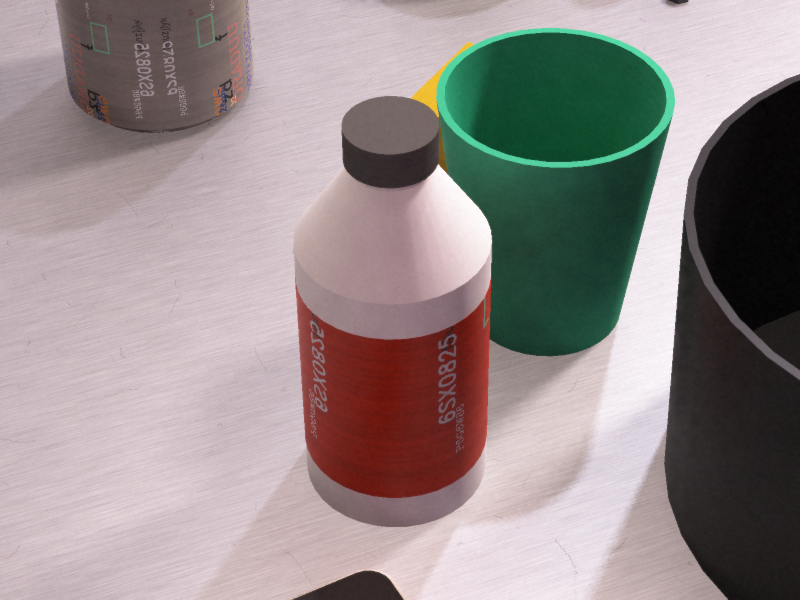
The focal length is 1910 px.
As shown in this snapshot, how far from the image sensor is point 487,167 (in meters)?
0.658

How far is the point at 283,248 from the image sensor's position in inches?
30.38

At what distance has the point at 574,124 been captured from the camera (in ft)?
2.386

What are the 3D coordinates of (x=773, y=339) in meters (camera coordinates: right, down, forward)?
(0.141, 0.015, 0.722)

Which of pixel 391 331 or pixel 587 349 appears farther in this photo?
pixel 587 349

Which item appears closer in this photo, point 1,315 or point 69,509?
point 69,509

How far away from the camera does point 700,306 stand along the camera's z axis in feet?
1.925

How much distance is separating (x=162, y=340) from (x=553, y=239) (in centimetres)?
16.1

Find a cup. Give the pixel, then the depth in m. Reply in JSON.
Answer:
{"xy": [556, 207], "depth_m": 0.661}

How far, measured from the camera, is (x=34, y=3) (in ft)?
2.982

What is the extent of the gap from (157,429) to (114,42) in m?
0.186

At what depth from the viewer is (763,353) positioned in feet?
1.822

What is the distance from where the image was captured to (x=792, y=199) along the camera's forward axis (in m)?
0.693

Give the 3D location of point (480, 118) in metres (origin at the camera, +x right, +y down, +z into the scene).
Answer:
(0.030, -0.068, 0.716)

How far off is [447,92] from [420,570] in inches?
6.74

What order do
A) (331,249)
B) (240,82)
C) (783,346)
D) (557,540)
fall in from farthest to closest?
(240,82), (783,346), (557,540), (331,249)

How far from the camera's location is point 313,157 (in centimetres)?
81.6

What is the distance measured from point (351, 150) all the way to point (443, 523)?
150mm
